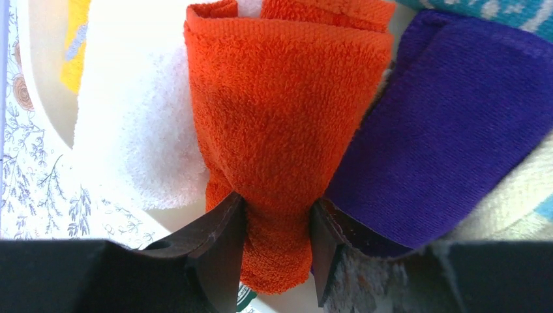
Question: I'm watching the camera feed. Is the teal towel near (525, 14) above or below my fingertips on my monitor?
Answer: above

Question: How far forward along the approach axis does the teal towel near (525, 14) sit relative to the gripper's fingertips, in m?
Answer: 0.012 m

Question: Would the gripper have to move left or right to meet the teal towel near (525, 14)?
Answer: right

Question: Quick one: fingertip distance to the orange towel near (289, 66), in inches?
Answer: 3.0 in

